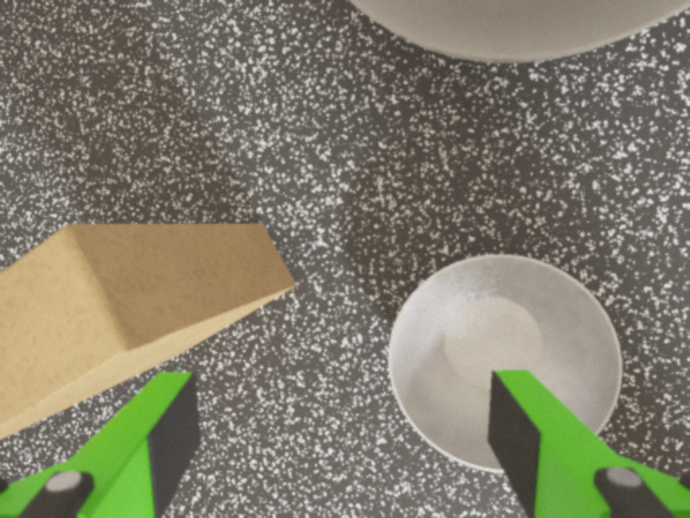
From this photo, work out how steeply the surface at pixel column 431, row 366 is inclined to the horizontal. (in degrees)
45°.

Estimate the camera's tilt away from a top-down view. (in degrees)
14°.

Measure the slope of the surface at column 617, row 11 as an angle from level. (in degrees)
61°.

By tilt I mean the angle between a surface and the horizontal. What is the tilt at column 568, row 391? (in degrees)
52°.

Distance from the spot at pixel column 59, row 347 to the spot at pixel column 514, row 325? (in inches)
7 inches.

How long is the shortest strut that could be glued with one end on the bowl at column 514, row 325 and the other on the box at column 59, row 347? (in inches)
2 inches.

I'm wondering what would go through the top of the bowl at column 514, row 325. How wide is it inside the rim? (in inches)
4 inches.

